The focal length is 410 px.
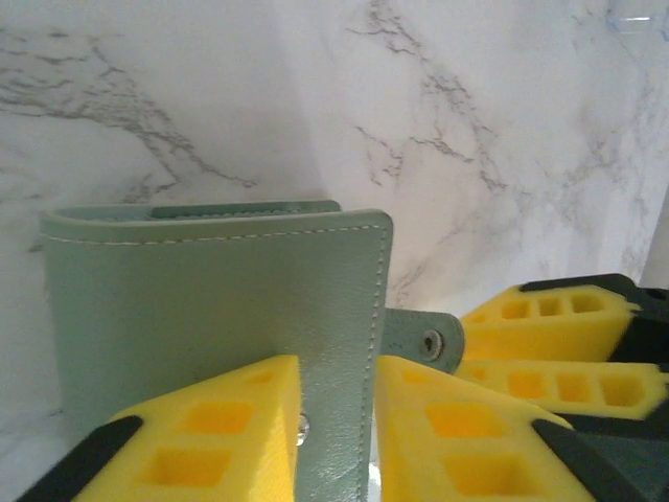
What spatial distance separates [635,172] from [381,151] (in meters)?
0.360

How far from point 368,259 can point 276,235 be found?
2.5 centimetres

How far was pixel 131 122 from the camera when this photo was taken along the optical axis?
8.8 cm

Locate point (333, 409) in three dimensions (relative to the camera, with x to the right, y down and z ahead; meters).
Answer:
(0.000, 0.041, 0.105)

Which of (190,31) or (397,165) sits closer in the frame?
(190,31)

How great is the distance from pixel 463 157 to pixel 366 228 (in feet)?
0.340

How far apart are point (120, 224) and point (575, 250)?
1.101 feet

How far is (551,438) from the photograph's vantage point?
2.30 inches

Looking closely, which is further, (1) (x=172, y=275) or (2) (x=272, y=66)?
(2) (x=272, y=66)

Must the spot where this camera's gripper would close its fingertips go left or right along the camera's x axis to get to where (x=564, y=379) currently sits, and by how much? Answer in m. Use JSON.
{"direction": "right", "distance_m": 0.068}

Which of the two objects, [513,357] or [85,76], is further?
[513,357]

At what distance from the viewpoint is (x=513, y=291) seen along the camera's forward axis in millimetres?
163

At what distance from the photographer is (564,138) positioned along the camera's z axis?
9.81 inches

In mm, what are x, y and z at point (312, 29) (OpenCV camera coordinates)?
(-6, -60, 112)

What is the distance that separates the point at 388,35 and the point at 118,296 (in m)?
0.112

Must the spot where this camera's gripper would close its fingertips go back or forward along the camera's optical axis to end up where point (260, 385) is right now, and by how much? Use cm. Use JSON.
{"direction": "back", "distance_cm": 2.0}

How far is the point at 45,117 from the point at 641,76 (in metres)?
0.401

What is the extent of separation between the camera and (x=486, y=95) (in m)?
0.178

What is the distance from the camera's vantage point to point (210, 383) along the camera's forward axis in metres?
0.075

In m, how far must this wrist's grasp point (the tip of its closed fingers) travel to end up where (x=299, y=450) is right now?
0.024

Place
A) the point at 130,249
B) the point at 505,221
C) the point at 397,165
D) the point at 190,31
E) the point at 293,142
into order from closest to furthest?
the point at 130,249, the point at 190,31, the point at 293,142, the point at 397,165, the point at 505,221

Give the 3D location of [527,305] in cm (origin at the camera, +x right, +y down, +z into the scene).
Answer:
(7.4, 2.2, 15.5)

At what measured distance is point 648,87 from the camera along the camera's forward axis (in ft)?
1.128

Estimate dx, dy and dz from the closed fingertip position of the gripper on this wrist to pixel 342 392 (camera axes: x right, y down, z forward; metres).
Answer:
(0.001, 0.007, 0.010)

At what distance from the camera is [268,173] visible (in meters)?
0.114

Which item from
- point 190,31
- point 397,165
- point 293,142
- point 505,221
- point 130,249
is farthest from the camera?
point 505,221

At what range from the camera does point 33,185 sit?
0.259 feet
